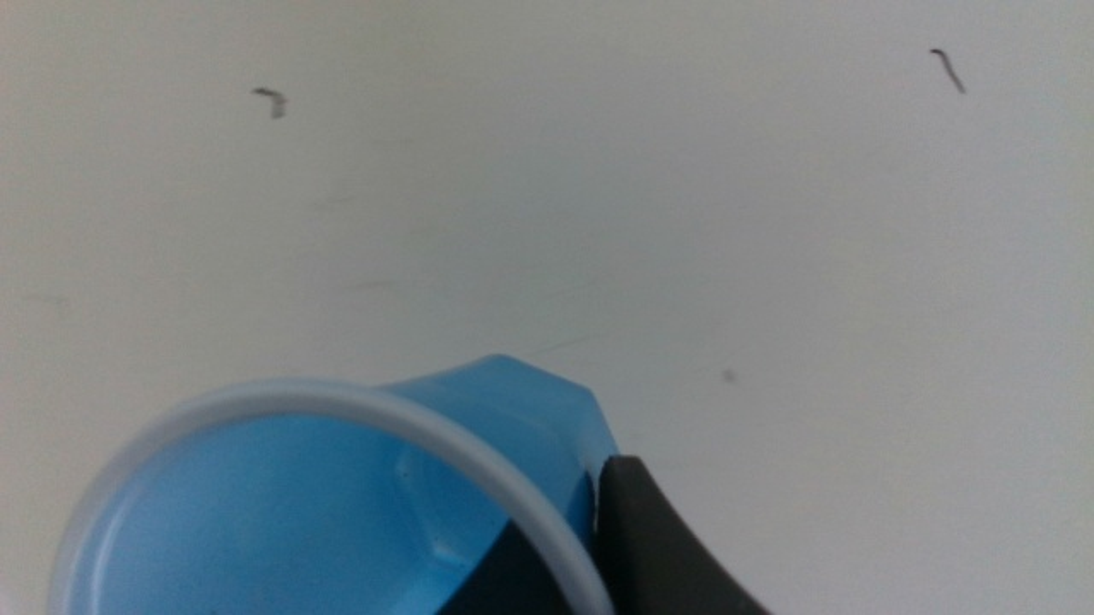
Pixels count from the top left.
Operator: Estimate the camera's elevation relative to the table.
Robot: 0.258 metres
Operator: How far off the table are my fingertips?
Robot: 0.139 metres
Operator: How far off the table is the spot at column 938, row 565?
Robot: 0.000 metres
